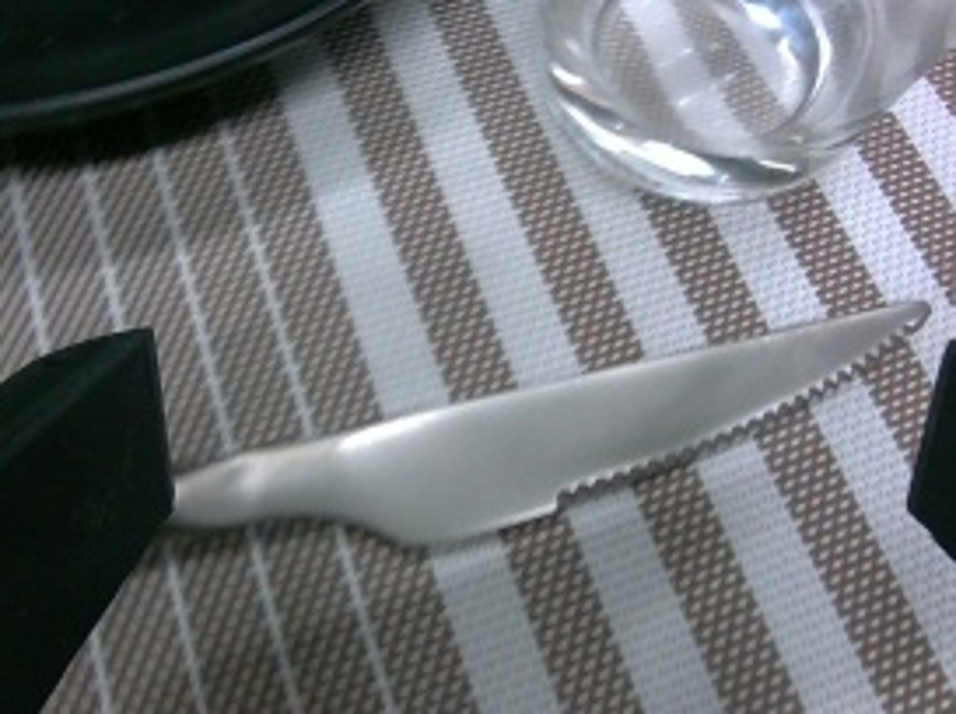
Question: What would you say the width of the knife blade is, in inches? Digits only.
Answer: 0.7

Question: From this vantage point, how far off is the knife blade, in inches? Digits only.
Answer: 4.7

Question: Before I go further, how long is the knife blade, in inches? Digits only.
Answer: 4.1

